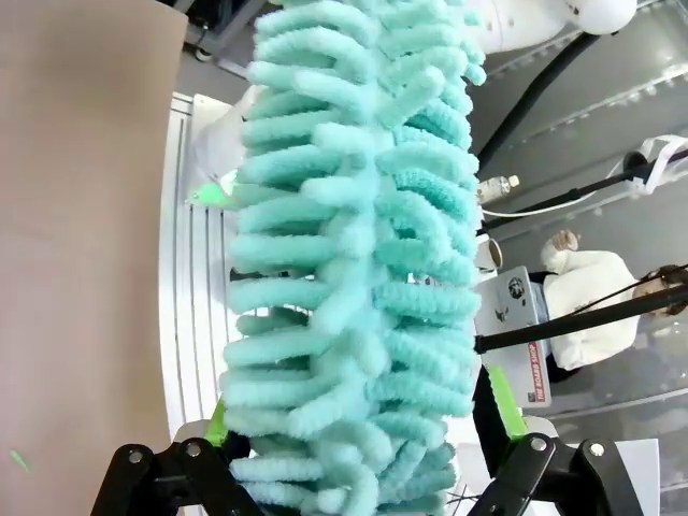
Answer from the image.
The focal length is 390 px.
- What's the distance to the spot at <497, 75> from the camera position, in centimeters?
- 244.8 cm
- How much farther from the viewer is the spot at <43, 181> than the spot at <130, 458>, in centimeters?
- 26.3 cm
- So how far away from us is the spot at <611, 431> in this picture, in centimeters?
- 199.7 cm
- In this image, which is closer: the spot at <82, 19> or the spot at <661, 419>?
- The spot at <82, 19>
